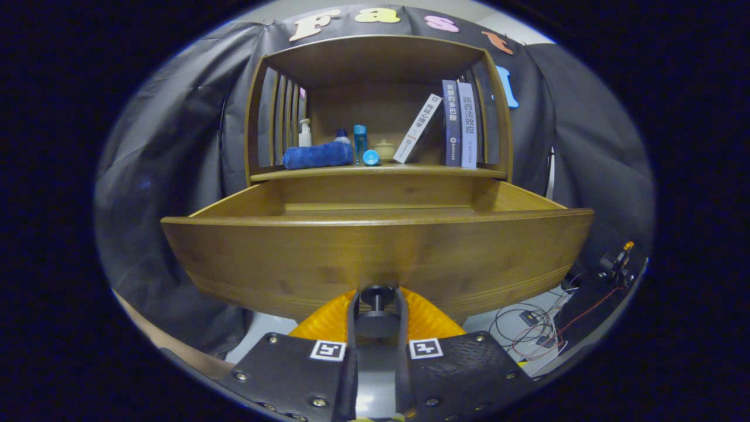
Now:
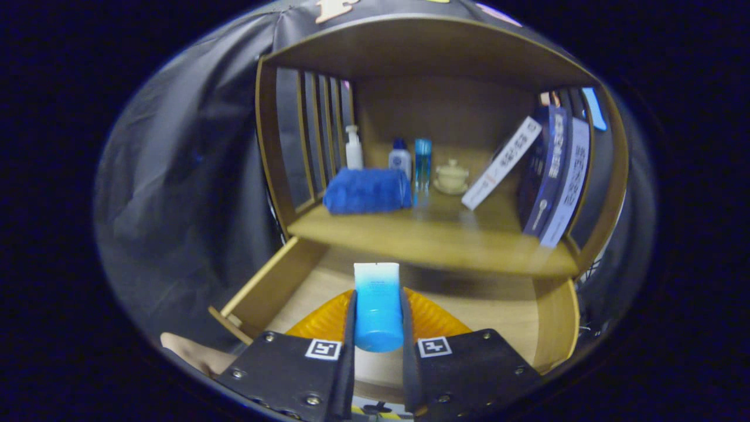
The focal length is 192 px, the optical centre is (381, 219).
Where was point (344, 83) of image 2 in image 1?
[302, 90]
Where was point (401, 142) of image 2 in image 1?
[342, 131]
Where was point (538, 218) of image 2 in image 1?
[453, 149]
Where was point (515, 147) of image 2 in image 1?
[425, 113]
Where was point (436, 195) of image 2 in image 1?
hidden
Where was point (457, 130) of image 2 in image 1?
[385, 120]
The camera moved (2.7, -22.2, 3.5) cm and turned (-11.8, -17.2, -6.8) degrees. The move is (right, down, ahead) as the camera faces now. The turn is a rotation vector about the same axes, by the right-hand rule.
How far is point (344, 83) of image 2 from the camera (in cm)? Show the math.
Match in image 1: (302, 90)
Lens distortion: too large to triangulate
Estimated depth ≈ 40.4 cm
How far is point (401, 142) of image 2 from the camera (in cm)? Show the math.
Match in image 1: (342, 131)
Lens distortion: too large to triangulate
Estimated depth ≈ 45.1 cm
